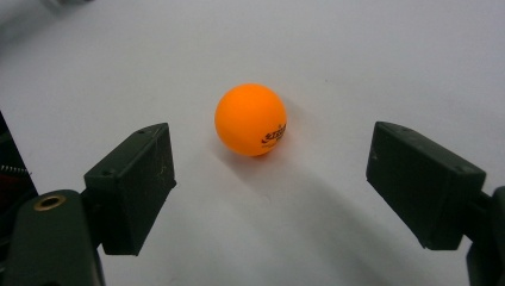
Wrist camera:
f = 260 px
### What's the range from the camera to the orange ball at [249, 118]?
5.0 in

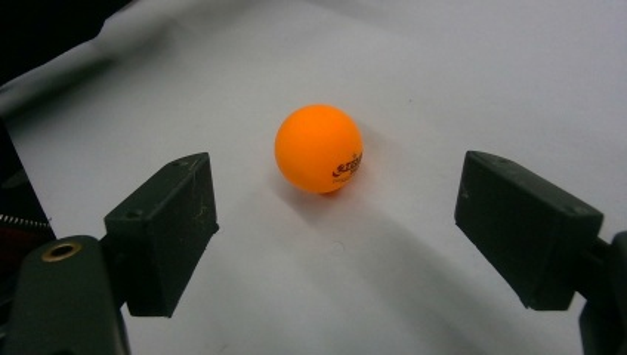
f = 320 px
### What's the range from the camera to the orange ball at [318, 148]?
5.0 in

